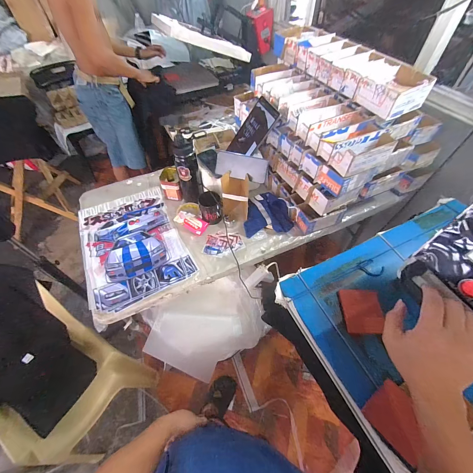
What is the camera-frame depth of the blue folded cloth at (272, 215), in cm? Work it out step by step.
Edge pixels: (243, 223), (294, 223)
Physical size parallel to the image plane: about 18.3 cm
Size in pixels = 294 - 243 = 51 px
Focal length: about 240 px
Depth = focal length * physical size / size in pixels = 240 * 18.3 / 51 = 86.1 cm
